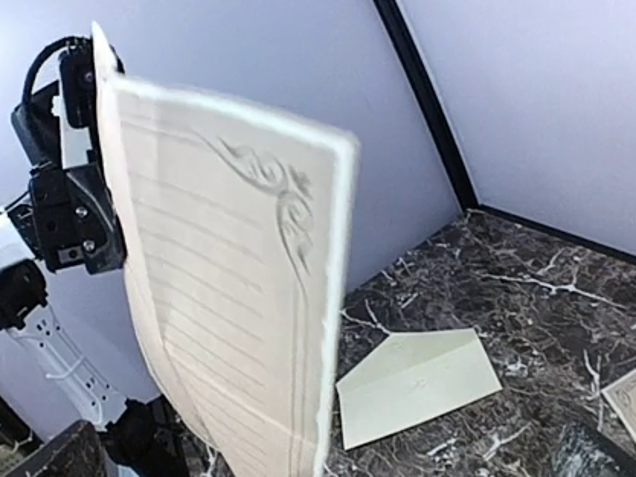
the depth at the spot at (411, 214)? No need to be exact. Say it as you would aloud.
One thousand forty-one millimetres

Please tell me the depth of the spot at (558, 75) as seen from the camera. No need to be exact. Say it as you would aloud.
Six hundred fifty-one millimetres

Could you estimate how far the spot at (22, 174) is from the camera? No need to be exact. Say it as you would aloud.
Seven hundred fifty-eight millimetres

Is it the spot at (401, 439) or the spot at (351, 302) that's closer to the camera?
The spot at (401, 439)

